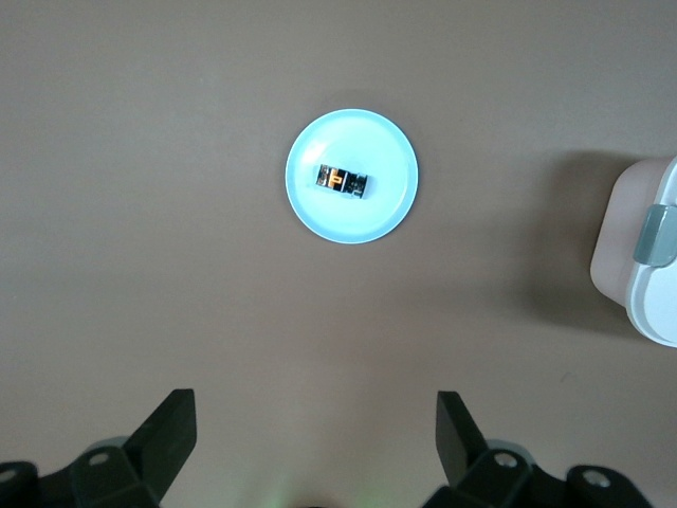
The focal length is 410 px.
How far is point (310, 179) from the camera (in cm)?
58.7
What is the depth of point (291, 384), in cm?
65.6
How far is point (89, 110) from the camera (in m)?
0.591
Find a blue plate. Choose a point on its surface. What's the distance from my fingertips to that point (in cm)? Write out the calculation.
Where the fingertips would meet: pixel (316, 413), depth ≈ 16.4 cm
Blue plate: pixel (351, 140), depth ≈ 57.4 cm
Ahead = object depth − fingertip depth = 57.4 − 16.4 = 41.0 cm
Right of the fingertips ≈ 2.4 cm
Down from the fingertips ≈ -22.8 cm
Distance = √(ahead² + right² + down²) = √(41.0² + 2.4² + (-22.8)²) = 47.0 cm
